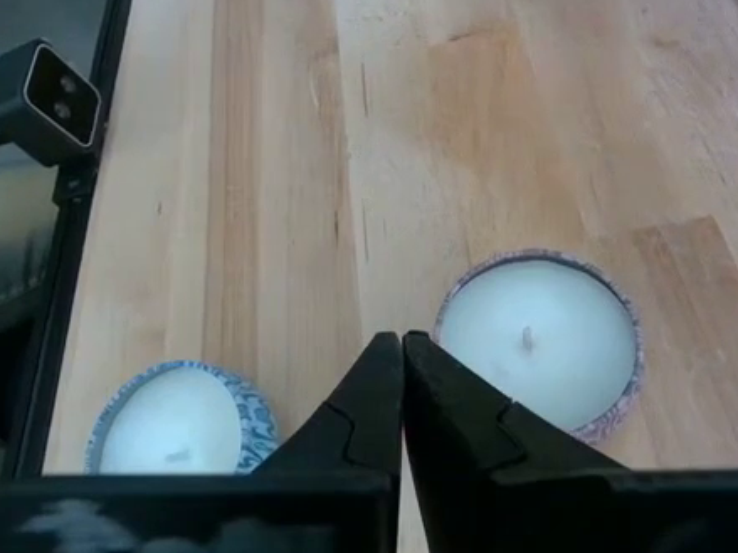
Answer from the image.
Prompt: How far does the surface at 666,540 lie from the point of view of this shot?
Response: About 3.6cm.

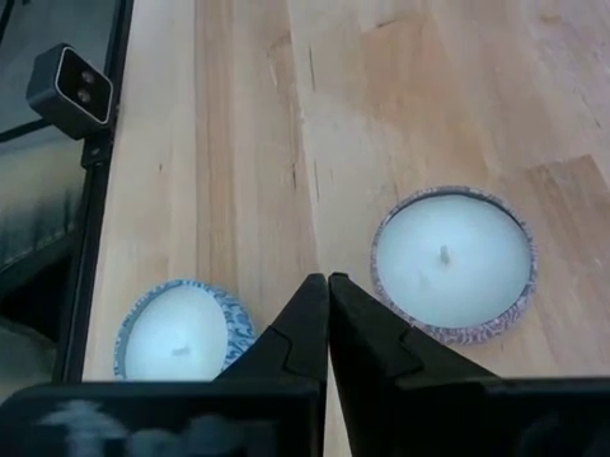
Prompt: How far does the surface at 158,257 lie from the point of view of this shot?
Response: About 24.1cm.

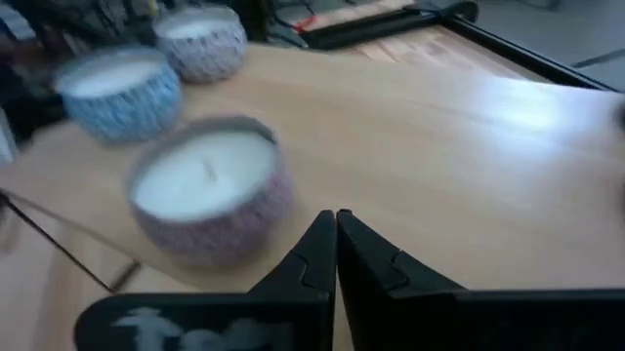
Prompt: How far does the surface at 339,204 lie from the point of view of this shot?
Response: About 14.5cm.

